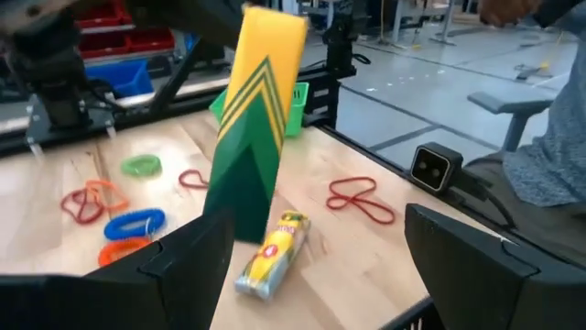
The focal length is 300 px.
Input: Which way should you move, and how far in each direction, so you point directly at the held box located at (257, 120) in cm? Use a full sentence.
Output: Move 2.4 centimetres to the left and 3.4 centimetres up to align with the held box located at (257, 120).
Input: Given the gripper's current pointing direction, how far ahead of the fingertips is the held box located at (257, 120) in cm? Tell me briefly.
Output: Something like 1.2 centimetres.
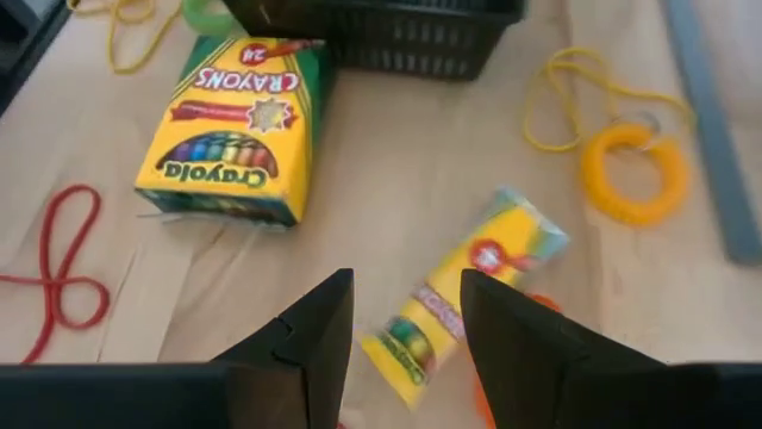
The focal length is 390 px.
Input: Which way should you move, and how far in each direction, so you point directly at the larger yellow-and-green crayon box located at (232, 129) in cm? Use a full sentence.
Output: Move 8.0 centimetres to the left and 3.0 centimetres up to align with the larger yellow-and-green crayon box.
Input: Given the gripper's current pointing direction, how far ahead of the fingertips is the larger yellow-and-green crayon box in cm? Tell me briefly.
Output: Something like 9.3 centimetres.
